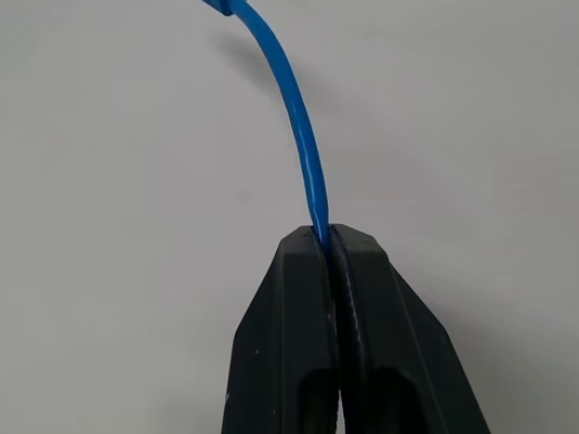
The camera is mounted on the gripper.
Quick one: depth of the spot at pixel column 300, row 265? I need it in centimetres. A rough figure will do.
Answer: 7 centimetres
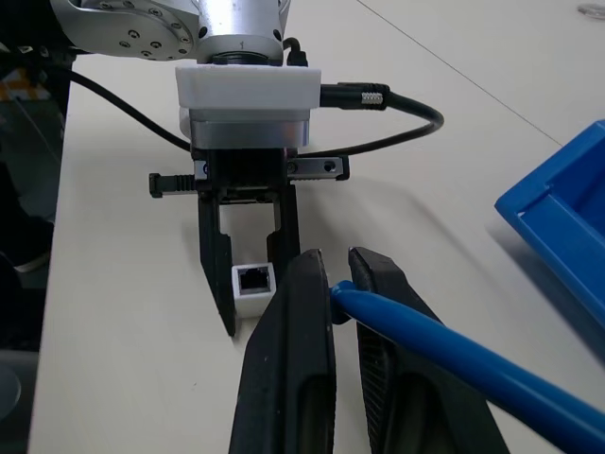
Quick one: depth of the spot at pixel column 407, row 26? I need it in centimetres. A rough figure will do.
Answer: 47 centimetres
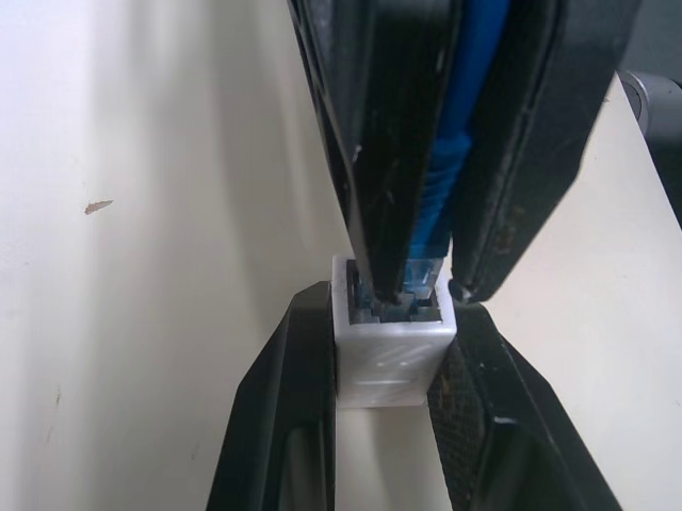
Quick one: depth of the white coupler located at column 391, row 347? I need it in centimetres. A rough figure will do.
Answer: 7 centimetres
